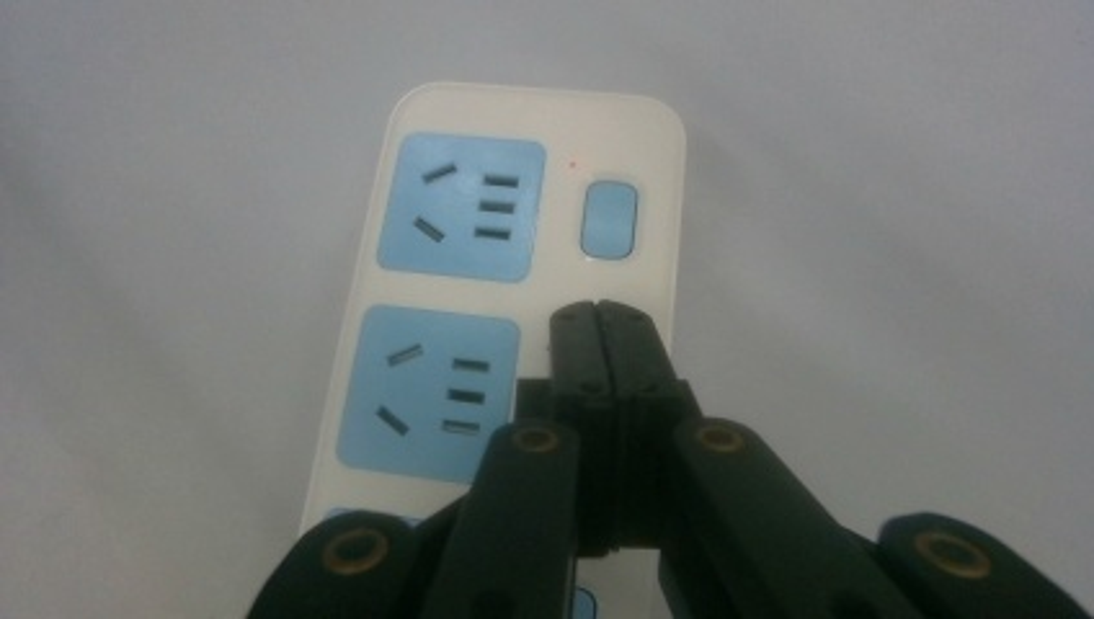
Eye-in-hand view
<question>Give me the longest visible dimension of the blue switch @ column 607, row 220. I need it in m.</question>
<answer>roughly 0.02 meters</answer>
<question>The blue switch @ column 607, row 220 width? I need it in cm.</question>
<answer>roughly 1 centimeter</answer>
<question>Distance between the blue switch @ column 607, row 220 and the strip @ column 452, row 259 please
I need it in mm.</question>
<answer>roughly 35 millimeters</answer>
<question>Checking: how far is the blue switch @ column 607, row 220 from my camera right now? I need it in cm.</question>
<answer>roughly 12 centimeters</answer>
